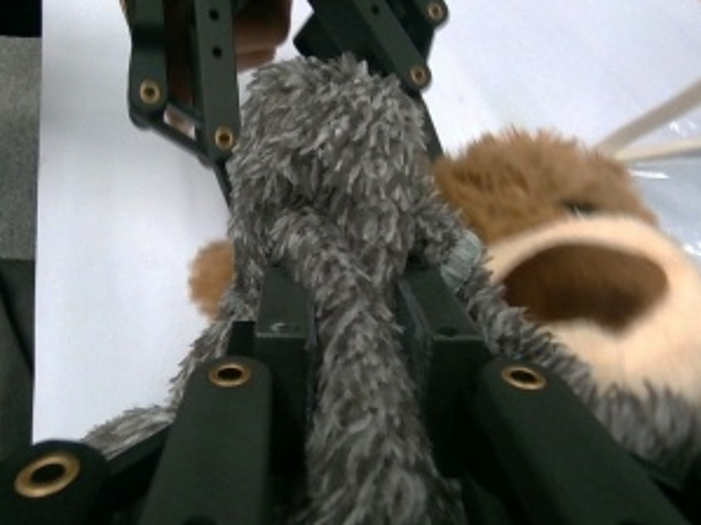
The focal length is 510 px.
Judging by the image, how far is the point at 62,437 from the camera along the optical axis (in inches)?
7.35

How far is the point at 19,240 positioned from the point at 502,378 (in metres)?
1.15

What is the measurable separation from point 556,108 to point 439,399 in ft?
1.03

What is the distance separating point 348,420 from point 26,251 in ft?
3.66

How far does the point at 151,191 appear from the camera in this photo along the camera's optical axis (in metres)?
0.26

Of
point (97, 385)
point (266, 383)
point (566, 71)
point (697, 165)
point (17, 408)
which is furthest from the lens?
point (566, 71)

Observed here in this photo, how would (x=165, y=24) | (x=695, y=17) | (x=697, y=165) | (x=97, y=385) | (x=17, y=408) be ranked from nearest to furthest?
(x=165, y=24), (x=97, y=385), (x=17, y=408), (x=697, y=165), (x=695, y=17)

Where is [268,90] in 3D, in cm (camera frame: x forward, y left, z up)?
(10.8, 1.8, 3.7)

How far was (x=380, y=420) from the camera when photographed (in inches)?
2.71

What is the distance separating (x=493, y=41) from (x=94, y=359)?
33.5cm

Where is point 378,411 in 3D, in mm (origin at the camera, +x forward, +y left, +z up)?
(70, -4, -20)

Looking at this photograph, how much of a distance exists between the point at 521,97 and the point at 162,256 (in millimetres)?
249

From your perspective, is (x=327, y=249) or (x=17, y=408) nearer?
(x=327, y=249)

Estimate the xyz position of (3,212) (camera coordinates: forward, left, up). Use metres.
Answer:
(1.013, 0.744, 0.108)

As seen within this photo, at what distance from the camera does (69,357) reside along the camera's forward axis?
202mm

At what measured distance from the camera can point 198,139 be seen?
135 millimetres

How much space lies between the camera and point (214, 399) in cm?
6.1

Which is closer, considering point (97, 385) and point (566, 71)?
point (97, 385)

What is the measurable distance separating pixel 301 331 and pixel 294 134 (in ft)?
0.13

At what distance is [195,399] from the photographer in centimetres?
6.1

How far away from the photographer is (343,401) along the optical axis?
0.07m

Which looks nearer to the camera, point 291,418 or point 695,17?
point 291,418

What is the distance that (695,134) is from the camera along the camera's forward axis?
33.9 cm
